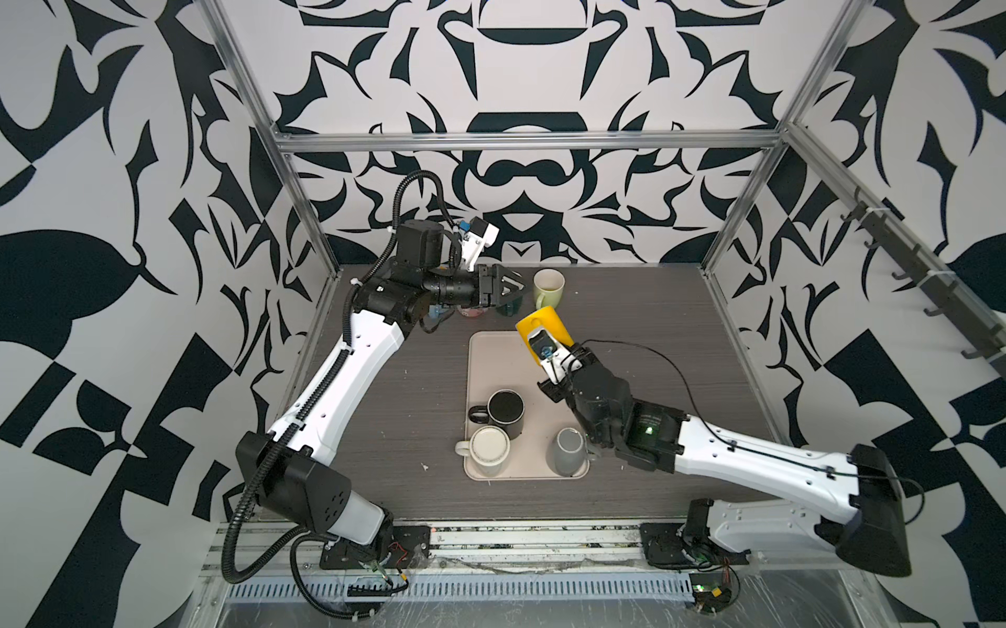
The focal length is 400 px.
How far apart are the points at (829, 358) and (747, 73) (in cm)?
62.6
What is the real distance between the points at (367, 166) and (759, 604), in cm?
124.1
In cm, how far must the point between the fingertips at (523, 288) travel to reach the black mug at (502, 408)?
29.7
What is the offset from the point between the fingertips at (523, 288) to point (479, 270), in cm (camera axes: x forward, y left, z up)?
-8.2, 7.1, 2.4
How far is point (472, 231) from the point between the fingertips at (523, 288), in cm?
13.2
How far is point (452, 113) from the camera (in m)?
0.925
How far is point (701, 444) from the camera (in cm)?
49.3
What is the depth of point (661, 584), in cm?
72.0
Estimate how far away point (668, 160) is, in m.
1.022
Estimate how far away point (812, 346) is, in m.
0.865
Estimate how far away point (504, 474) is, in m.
0.837
